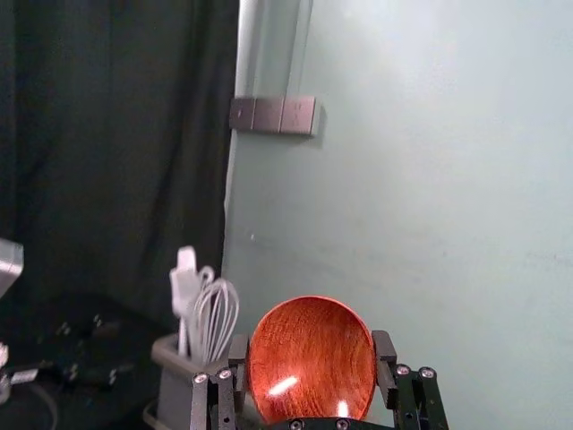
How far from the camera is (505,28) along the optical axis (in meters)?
0.683

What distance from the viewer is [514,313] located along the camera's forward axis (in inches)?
27.42

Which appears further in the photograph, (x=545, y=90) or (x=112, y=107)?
(x=112, y=107)

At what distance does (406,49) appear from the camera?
0.775 meters

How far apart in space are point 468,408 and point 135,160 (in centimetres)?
94.5

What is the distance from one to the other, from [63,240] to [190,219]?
31.0 centimetres

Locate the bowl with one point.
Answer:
(312, 359)

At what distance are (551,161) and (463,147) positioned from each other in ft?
0.510

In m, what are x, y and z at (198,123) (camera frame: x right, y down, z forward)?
(-0.236, -0.250, 0.949)

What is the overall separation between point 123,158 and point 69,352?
0.543 meters

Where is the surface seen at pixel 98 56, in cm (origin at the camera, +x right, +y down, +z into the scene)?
(-41.1, -34.8, 76.4)

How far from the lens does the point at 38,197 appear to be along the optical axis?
74.7cm

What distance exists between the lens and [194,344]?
0.378 meters

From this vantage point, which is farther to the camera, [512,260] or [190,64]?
[190,64]

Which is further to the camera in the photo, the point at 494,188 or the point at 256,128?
the point at 256,128

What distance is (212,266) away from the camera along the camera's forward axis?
1.013m

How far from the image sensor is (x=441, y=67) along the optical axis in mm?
742

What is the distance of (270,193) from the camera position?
3.178ft
